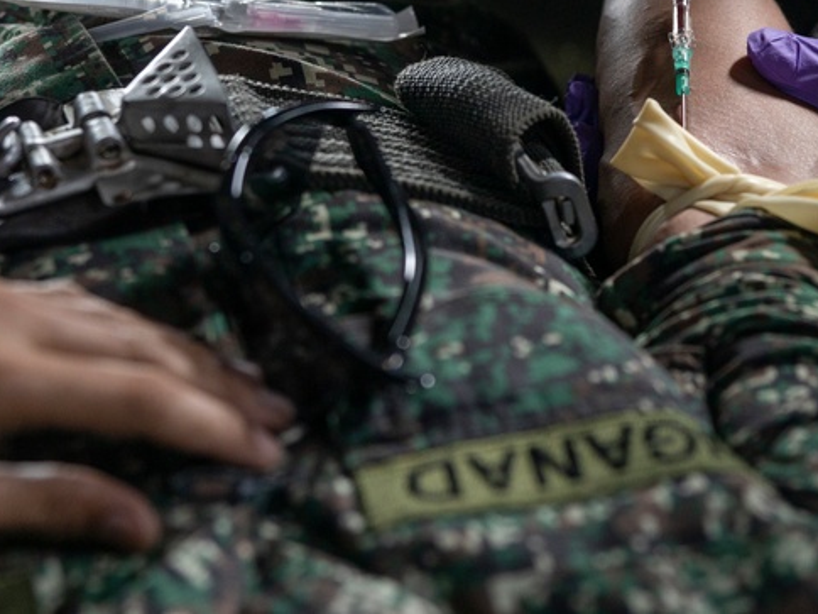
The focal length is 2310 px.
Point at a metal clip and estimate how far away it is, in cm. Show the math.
Position in the image: (560, 205)
Endpoints: (519, 144), (590, 251)
Apparent span = sqrt((590 - 519)**2 + (251 - 144)**2) = 128 px
Real span ~ 4.3 cm
Distance = focal length * real span / apparent span = 2310 * 4.3 / 128 = 77.6 cm
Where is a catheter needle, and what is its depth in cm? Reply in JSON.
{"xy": [681, 38], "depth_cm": 84.7}
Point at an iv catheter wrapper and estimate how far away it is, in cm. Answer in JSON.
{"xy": [196, 9], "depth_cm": 82.4}
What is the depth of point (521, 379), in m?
0.675
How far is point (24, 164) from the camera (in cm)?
73.5
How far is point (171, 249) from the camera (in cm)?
71.3
